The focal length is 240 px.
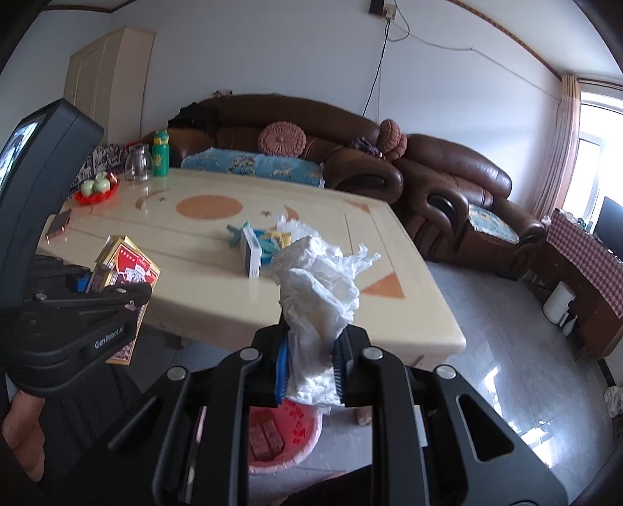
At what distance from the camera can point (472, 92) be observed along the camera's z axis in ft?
5.27

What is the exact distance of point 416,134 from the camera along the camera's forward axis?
1.85 metres

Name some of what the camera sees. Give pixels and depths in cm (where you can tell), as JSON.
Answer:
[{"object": "crumpled white plastic bag", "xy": [319, 296], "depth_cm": 8.7}, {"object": "red bin", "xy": [288, 436], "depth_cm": 47.0}, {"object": "cabinet", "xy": [589, 307]}]

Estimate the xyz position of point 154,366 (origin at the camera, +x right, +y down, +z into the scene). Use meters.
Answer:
(-0.539, 0.395, 0.620)

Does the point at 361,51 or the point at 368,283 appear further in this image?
the point at 361,51

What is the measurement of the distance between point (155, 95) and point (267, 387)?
3.08 meters

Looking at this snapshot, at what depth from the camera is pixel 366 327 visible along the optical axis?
37.9 centimetres

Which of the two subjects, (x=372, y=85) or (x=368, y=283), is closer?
(x=368, y=283)

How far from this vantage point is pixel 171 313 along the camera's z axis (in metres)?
0.34

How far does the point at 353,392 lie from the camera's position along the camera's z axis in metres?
0.06

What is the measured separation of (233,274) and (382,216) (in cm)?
61.3

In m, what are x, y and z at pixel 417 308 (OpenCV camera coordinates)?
(0.212, 0.117, 0.439)

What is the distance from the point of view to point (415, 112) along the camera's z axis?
182.5 cm

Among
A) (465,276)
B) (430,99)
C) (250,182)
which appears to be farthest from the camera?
(430,99)

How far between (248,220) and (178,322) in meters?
0.35

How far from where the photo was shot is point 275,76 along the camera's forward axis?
5.816 feet

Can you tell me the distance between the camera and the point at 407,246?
0.68m

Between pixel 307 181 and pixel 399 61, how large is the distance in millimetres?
1606
